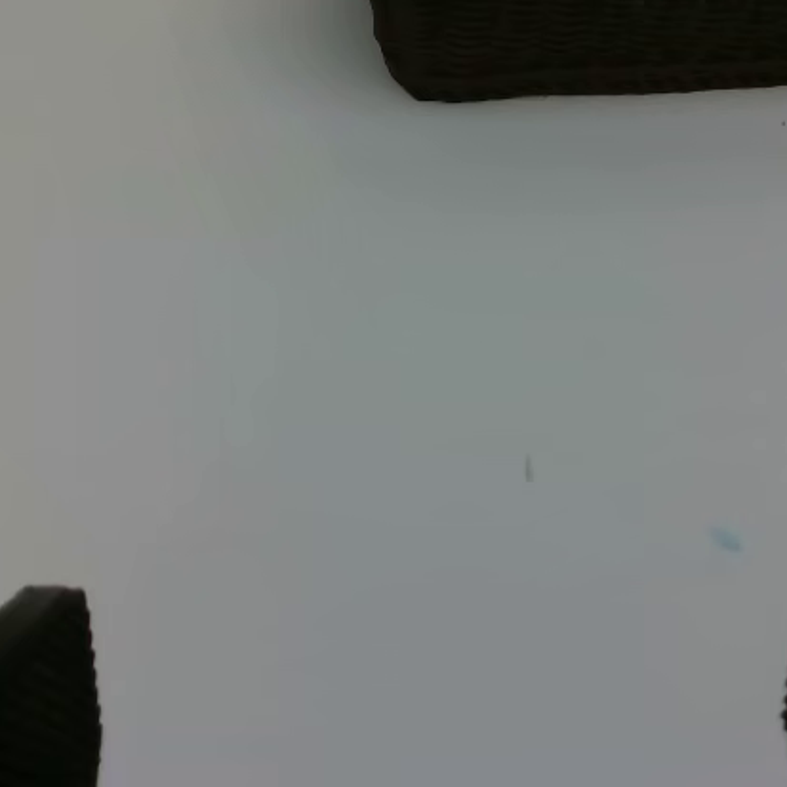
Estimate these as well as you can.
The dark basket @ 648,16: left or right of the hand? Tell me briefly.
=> Confirmed: right.
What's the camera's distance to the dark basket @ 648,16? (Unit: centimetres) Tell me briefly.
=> Around 46.6 cm.
